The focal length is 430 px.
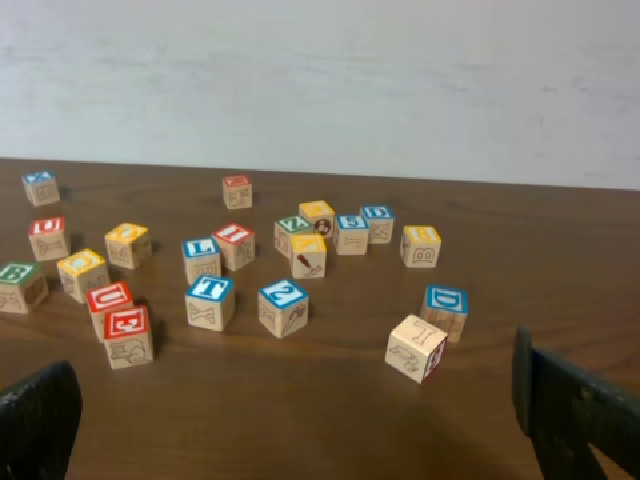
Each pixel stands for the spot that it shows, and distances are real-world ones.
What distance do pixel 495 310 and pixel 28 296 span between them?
392mm

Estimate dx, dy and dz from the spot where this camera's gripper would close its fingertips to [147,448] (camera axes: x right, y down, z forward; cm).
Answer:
(-9.7, 9.1, 15.7)

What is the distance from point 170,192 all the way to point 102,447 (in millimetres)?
350

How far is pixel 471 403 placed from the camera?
29.9 centimetres

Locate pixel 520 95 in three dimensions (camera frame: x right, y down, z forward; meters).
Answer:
(0.254, -0.184, 0.565)

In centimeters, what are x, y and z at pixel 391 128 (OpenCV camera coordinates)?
(9.5, -15.0, 58.8)

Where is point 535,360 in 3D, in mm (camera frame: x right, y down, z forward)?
(44, 25, 92)

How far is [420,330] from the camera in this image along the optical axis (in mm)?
310

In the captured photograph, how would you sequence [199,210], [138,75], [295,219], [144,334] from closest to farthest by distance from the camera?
[144,334]
[295,219]
[199,210]
[138,75]

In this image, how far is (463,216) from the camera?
20.93 inches

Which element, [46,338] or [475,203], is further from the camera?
[475,203]

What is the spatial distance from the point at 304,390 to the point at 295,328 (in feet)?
0.19

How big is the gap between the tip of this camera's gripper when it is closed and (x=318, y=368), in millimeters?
227

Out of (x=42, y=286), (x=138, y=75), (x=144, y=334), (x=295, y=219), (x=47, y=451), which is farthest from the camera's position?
(x=138, y=75)

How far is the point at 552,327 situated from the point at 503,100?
0.32m

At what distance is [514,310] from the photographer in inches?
15.31

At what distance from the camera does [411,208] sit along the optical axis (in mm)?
544

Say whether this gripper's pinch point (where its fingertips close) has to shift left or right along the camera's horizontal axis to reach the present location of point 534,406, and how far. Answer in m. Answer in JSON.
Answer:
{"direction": "right", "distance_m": 0.050}

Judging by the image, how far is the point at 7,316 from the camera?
332mm

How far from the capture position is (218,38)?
0.53 meters

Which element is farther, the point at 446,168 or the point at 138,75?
the point at 446,168

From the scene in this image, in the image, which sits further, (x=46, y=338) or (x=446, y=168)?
(x=446, y=168)

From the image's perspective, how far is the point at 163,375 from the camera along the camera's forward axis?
0.30 m

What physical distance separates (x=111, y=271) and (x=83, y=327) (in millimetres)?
75

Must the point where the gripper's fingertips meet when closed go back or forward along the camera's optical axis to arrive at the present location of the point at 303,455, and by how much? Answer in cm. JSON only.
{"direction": "forward", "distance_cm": 16.3}

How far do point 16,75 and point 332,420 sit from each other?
0.60m

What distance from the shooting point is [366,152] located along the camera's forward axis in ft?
1.98
